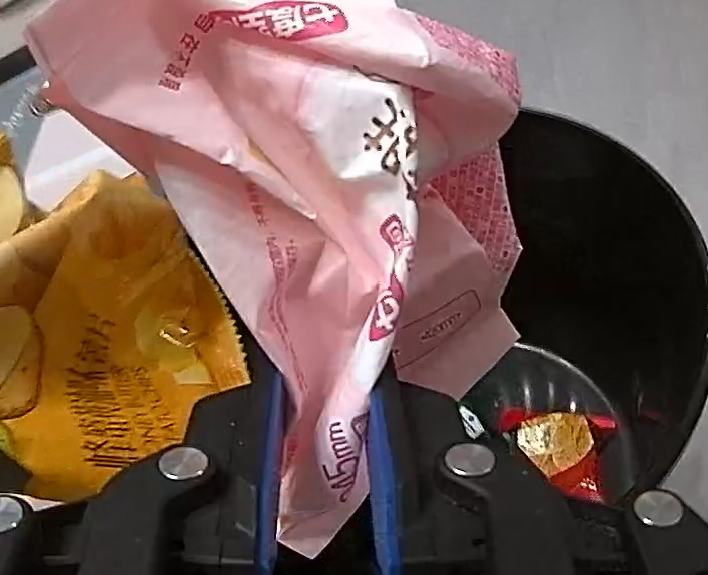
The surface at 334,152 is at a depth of 0.098 metres.
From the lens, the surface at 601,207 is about 0.261 metres away.
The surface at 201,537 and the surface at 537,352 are 0.341 metres apart.
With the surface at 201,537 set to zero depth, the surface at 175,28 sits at 0.024 metres.
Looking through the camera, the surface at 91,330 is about 0.141 metres away.
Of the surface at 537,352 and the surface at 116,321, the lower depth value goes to the surface at 116,321.
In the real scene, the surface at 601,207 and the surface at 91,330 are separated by 0.217 metres, point to point.
